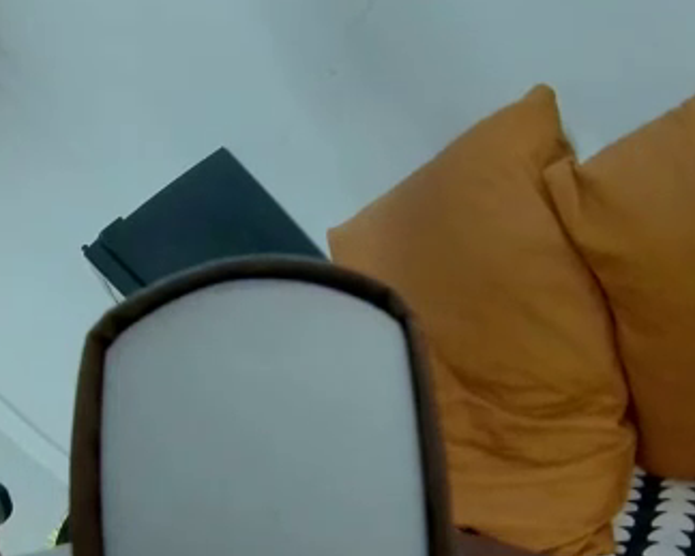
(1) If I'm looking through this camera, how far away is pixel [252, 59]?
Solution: Around 52.0 centimetres
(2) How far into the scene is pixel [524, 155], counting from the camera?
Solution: Around 28.8 centimetres
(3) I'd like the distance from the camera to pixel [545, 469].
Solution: Around 28.5 centimetres
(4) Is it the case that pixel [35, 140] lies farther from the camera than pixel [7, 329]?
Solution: Yes
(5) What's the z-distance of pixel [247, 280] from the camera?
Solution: Around 6.9 centimetres
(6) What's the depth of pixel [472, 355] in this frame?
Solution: Around 33.8 centimetres
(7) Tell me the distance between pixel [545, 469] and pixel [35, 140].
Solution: Around 149.7 centimetres
